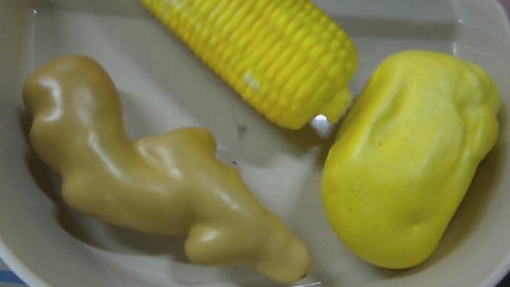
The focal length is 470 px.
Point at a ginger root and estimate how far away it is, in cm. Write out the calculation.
Location: (146, 182)
Edges: (22, 96), (307, 273)
Size in pixels = √((307 - 22)² + (273 - 96)²) = 335 px
True size ≈ 14.1 cm
Distance = focal length · true size / size in pixels = 470 · 14.1 / 335 = 19.8 cm
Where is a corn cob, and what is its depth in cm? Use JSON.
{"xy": [217, 0], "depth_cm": 20.4}
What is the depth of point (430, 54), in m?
0.198
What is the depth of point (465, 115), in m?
0.190
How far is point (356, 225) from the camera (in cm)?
19.1
